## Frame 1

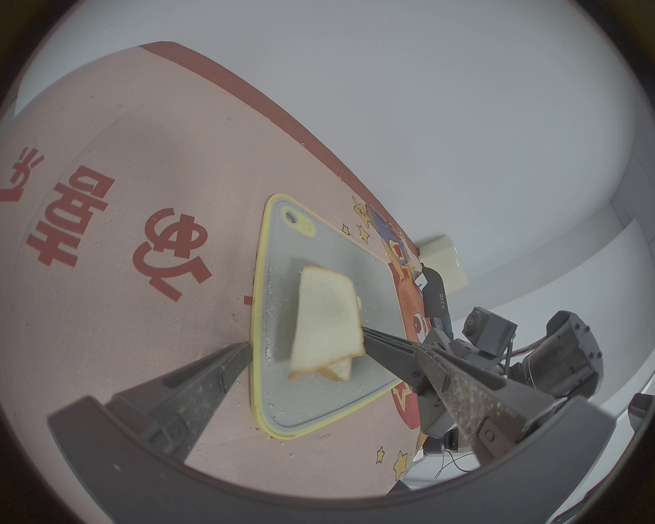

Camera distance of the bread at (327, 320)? Roughly 127 mm from the viewpoint.
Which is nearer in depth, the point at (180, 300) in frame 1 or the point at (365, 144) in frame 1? The point at (180, 300) in frame 1 is closest.
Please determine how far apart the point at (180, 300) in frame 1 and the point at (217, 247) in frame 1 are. It comes to 42 mm.
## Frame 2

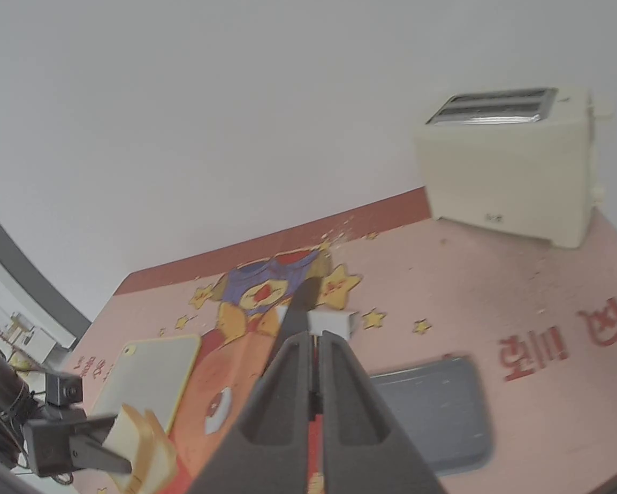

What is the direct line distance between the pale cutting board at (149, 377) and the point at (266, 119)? 516 mm
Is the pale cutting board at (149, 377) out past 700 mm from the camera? No
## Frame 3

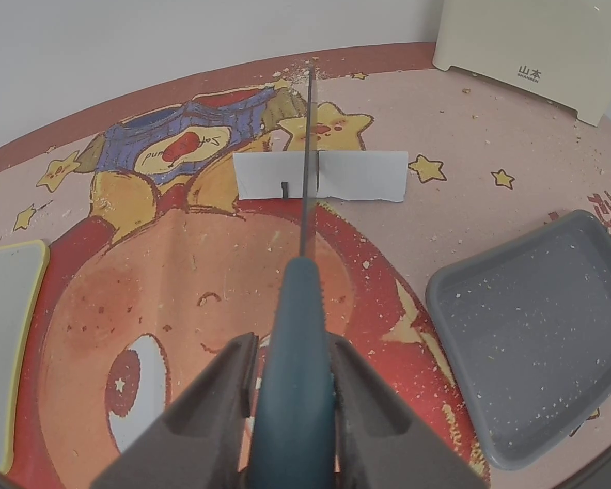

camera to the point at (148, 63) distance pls Depth: 281 mm.
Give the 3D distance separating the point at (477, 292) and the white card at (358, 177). About 99 mm.
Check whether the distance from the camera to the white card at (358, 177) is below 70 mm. No
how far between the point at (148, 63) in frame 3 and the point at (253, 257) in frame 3 That's roughly 335 mm.
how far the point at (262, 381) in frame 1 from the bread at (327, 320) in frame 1 Close to 60 mm.
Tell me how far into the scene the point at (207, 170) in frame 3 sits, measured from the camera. Estimated at 207 mm.
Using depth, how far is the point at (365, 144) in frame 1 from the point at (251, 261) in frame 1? Estimated: 396 mm.
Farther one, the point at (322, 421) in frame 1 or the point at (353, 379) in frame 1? The point at (353, 379) in frame 1.
